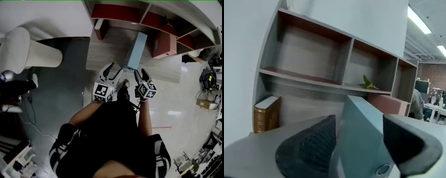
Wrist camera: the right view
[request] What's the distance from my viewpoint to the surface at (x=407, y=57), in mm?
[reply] 3664
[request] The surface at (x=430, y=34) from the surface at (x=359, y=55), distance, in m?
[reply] 3.28
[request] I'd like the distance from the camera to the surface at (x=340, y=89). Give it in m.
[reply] 0.54
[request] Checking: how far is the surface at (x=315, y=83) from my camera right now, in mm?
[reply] 375
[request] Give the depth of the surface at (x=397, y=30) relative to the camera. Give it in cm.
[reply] 60
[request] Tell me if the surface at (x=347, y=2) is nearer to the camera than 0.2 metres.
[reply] No.
